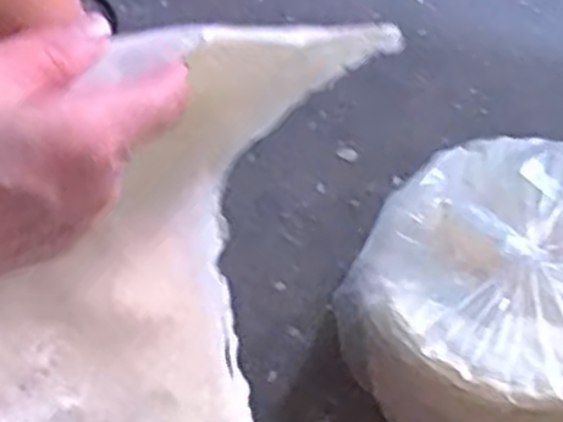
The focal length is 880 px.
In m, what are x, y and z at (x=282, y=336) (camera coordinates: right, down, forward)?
(0.004, 0.169, 1.212)

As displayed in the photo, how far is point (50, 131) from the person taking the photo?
10.47 inches

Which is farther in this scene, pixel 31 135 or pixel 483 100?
pixel 483 100

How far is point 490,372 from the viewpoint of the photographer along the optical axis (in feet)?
2.88

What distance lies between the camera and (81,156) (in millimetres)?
268

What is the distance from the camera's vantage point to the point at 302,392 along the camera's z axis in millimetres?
1163

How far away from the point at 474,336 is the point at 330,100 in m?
0.62

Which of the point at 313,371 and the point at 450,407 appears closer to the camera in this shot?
the point at 450,407

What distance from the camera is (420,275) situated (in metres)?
1.00

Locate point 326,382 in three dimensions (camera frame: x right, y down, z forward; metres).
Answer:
(0.061, 0.223, 1.161)

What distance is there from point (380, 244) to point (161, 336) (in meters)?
0.61

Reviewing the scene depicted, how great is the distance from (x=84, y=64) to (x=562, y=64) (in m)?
1.35

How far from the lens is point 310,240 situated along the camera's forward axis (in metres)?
1.29

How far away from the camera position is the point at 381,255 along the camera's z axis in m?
1.03

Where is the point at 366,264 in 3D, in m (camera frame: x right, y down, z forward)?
(0.101, 0.062, 1.029)

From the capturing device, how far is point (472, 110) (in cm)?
143.5

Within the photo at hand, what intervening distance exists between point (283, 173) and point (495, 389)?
587 millimetres

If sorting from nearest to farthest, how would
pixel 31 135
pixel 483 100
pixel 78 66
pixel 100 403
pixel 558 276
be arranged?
pixel 31 135 → pixel 78 66 → pixel 100 403 → pixel 558 276 → pixel 483 100

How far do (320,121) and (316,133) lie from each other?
0.82 inches

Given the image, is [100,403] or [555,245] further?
[555,245]

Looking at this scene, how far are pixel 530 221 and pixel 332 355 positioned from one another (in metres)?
0.33

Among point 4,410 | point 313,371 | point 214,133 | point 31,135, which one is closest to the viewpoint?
point 31,135

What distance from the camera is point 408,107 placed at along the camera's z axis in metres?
1.47
